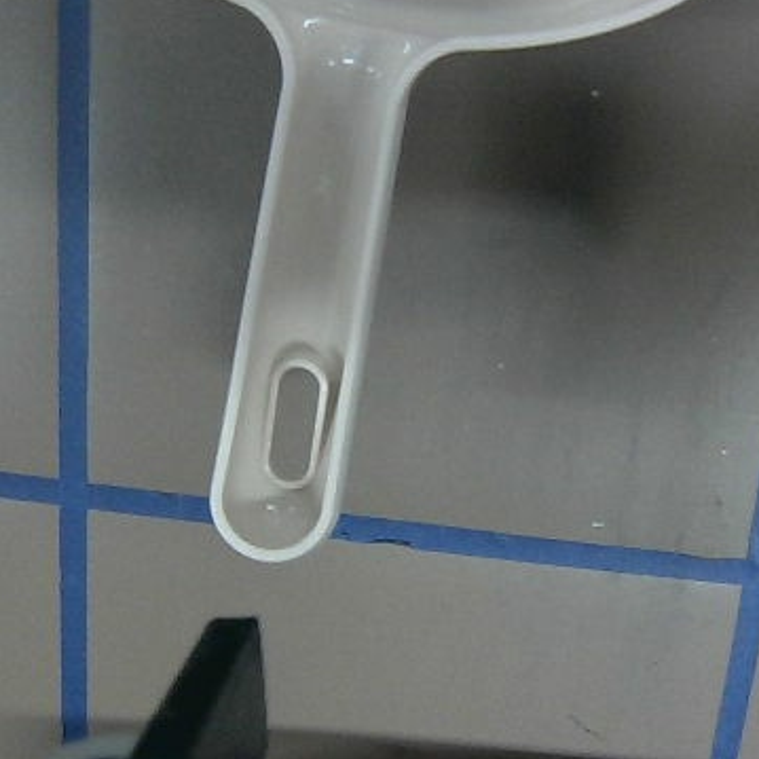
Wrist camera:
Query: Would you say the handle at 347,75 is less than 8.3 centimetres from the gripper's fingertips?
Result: Nope
